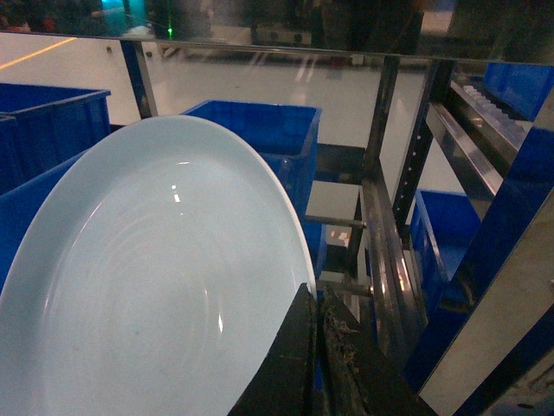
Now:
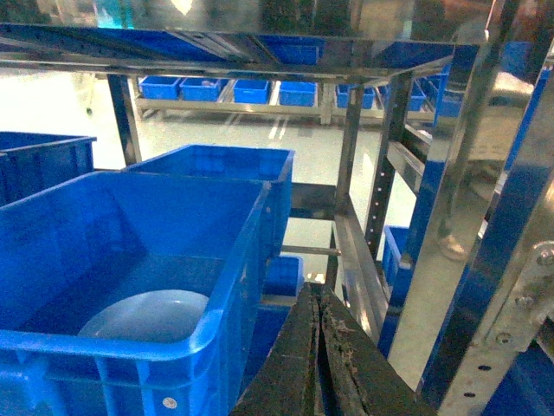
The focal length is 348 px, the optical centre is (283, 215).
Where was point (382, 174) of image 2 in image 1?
[418, 137]
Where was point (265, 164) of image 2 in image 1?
[289, 123]
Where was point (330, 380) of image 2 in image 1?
on the gripper
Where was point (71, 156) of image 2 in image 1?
[85, 112]
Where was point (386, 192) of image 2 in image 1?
[421, 158]
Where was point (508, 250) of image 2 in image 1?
out of view
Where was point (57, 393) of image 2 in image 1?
out of view
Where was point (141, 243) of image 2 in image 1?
hidden
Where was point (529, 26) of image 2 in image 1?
out of view
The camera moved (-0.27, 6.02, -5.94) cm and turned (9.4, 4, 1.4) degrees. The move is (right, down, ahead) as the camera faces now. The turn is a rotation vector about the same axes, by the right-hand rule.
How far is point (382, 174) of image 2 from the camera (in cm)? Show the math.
Same point in image 1: (418, 137)
Lens distortion: small
With the camera's turn undone = (418, 137) rotated by (-9.4, -4, -1.4) degrees = (387, 194)
Parallax in y = 194 - 174 = 20 px
Pixels from centre = 194 - 215 = -21 px
Depth = (focal length * move down - pixels from centre * move ahead) / parallax = (348 * 6.02 - (-21) * (-5.94)) / 20 = (2094.96 - 124.74) / 20 = 1970.22 / 20 = 98.5 cm
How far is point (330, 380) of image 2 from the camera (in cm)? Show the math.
Same point in image 1: it moves with the camera, so can't triangulate
Depth by eye ~ 8.0 cm
